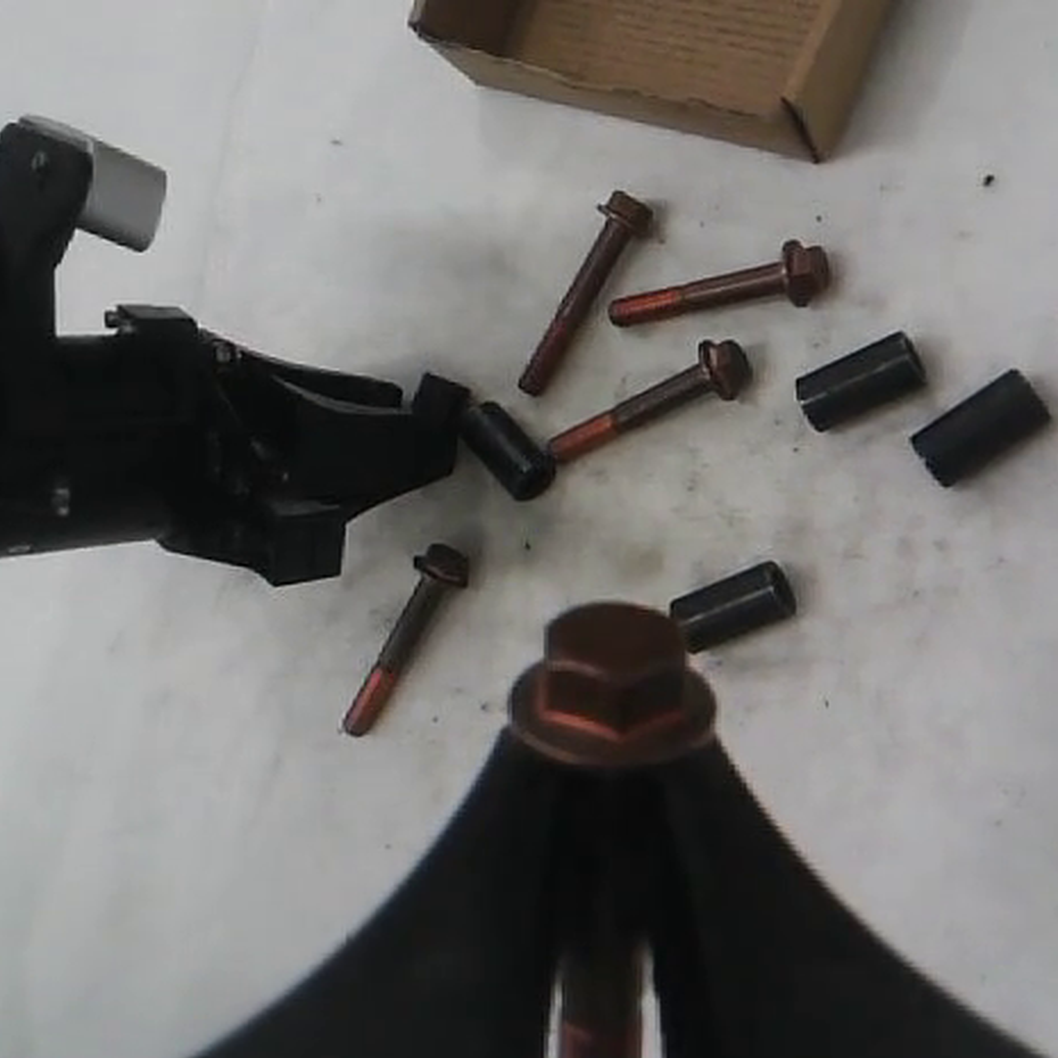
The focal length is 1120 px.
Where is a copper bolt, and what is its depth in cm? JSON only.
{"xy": [629, 217], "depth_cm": 36.4}
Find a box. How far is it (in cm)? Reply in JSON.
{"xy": [761, 73], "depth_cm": 36.3}
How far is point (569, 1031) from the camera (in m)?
0.116
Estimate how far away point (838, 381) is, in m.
0.320
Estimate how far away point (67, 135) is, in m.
0.281
